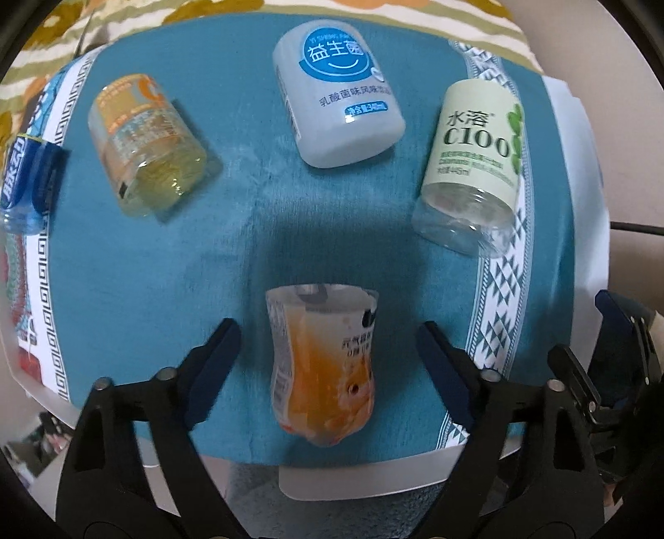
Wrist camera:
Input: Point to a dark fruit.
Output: no dark fruit in this image
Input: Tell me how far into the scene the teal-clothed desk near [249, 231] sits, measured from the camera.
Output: 6.1 inches
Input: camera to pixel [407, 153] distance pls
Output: 6.5 inches
